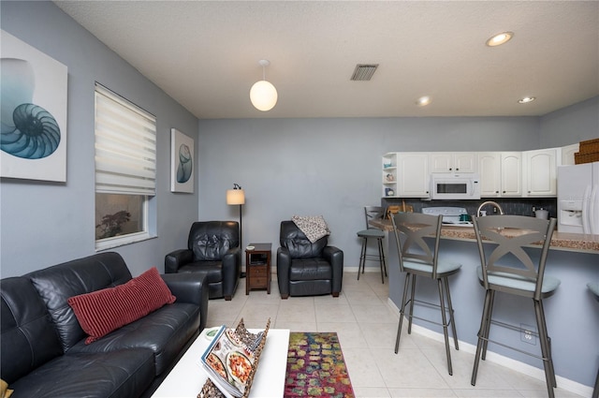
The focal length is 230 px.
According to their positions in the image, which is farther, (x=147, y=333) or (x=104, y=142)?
(x=104, y=142)

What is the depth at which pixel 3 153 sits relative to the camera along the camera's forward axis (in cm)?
136

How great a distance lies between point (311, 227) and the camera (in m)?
3.62

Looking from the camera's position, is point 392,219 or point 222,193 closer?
point 392,219

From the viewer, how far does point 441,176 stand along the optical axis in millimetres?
3771

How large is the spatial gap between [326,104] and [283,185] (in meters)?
1.58

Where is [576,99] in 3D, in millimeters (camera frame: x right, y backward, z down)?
(4099, -3363, -1470)

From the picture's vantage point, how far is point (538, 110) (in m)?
3.84

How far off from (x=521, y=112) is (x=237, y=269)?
17.6 ft

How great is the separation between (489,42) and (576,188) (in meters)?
2.26

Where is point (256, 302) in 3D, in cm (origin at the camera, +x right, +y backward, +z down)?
(-55, -294, 135)

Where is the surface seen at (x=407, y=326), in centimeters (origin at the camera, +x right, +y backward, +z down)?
(112, -235, 132)

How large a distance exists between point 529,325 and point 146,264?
3.68m

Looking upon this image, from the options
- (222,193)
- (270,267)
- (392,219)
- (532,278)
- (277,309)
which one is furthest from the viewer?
(222,193)

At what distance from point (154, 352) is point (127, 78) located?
266cm

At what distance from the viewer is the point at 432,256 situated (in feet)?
6.58

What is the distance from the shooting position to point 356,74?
105 inches

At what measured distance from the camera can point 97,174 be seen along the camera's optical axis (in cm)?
208

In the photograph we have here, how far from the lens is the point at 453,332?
1.98 m

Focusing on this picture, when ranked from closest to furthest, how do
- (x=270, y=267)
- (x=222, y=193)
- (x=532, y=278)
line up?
(x=532, y=278) < (x=270, y=267) < (x=222, y=193)

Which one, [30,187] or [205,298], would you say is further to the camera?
[205,298]

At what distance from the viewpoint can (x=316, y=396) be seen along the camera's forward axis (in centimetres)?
148

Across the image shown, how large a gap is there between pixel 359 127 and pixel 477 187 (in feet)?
7.24
